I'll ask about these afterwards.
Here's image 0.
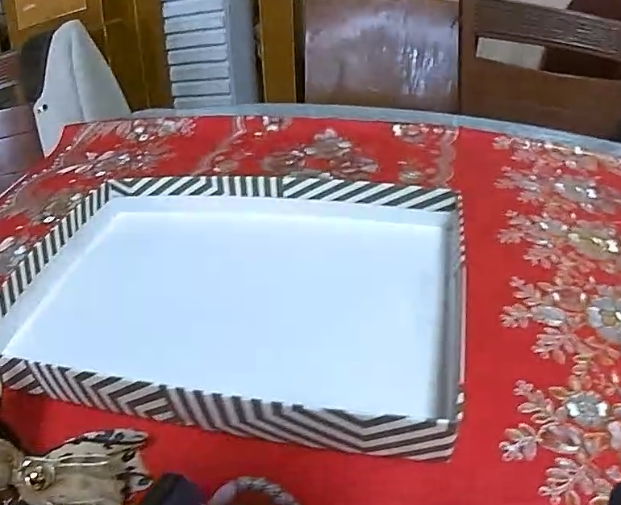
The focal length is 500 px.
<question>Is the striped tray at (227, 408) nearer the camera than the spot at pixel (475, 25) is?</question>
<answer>Yes.</answer>
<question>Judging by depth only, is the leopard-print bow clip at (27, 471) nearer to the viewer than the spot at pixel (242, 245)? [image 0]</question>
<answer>Yes.</answer>
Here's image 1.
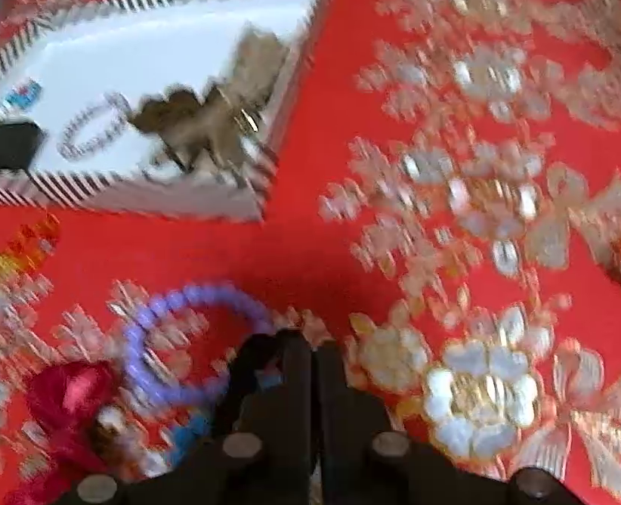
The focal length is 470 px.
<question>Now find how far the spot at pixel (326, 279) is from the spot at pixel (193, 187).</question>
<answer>79 millimetres.</answer>
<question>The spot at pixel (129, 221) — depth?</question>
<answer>259 millimetres.</answer>
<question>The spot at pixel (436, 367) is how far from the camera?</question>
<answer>187 millimetres.</answer>
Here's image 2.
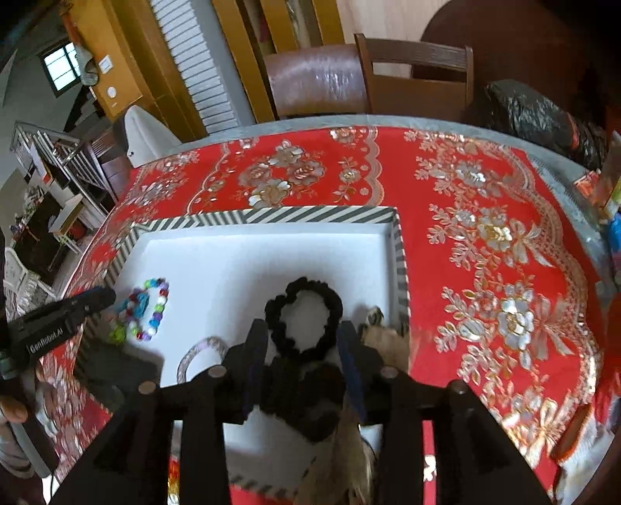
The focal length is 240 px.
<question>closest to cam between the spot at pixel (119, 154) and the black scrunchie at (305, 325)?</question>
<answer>The black scrunchie at (305, 325).</answer>
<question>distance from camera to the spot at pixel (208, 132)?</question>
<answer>983 millimetres.</answer>
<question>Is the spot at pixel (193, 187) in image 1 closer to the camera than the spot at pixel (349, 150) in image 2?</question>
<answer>Yes.</answer>
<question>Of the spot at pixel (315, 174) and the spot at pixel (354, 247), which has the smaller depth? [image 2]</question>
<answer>The spot at pixel (354, 247).</answer>
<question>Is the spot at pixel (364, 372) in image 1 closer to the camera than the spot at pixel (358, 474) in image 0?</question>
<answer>Yes.</answer>
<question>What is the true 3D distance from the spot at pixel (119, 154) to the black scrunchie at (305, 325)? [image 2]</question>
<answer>1120 millimetres.</answer>
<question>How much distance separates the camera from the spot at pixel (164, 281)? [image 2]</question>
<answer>248 millimetres.</answer>
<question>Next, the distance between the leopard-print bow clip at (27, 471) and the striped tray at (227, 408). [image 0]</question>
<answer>108 millimetres.</answer>
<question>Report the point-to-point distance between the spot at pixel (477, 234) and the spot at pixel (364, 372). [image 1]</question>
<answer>87 millimetres.</answer>
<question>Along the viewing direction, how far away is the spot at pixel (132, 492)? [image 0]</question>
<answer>216 millimetres.</answer>
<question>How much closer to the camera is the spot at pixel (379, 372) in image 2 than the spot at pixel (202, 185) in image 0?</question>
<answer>363 millimetres.</answer>
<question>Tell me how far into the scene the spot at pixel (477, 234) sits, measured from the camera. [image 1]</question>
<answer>217 millimetres.</answer>
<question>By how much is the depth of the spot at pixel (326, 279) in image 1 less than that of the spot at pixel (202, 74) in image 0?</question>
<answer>1034 millimetres.</answer>
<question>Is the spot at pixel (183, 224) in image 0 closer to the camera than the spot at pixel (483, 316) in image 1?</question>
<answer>No.</answer>
